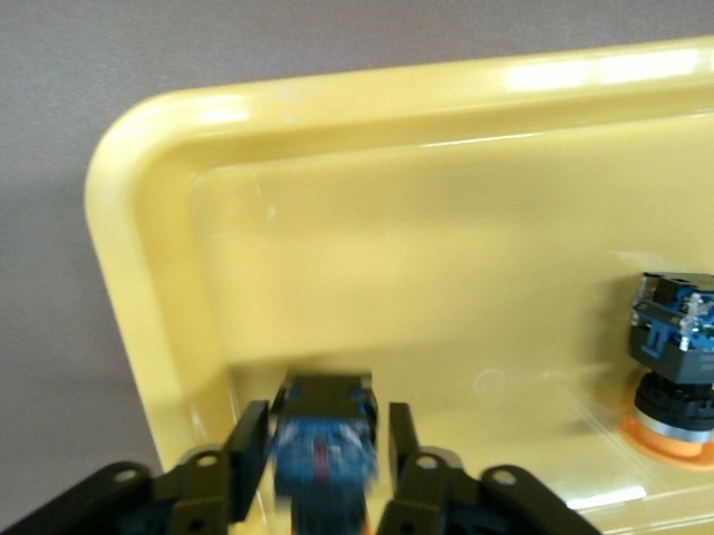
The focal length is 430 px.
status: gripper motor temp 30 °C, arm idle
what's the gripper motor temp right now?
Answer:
30 °C
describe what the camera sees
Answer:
A black two-finger gripper is over a yellow tray on a grey surface, with a black and blue part between its fingers and a similar part with an orange base at the right.
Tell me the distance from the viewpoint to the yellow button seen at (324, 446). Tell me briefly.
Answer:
Somewhere near 14.0 cm.
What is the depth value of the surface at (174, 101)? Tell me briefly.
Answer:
Looks like 12.5 cm.
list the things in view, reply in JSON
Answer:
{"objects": ["yellow tray", "black gripper fingers", "black and blue part between the fingers", "black and blue part with orange base", "grey surface"]}
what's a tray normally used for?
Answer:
It's used for holding or carrying items together.
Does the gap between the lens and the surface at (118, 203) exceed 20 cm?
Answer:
No
